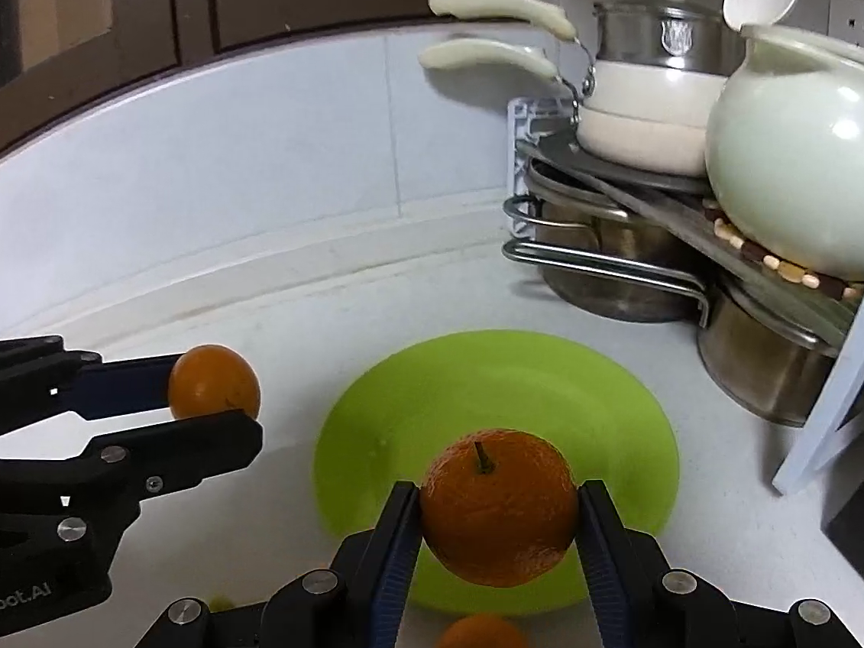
1. To slide the brown round fruit at (208,380) toward the orange at (497,500), which way should I push it, left or right, from the camera's view?
Options: right | left
right
2. In normalised coordinates running from -1 at the left edge to +1 at the right edge, is the brown round fruit at (208,380)'s horizontal coordinate positive or negative?
Options: negative | positive
negative
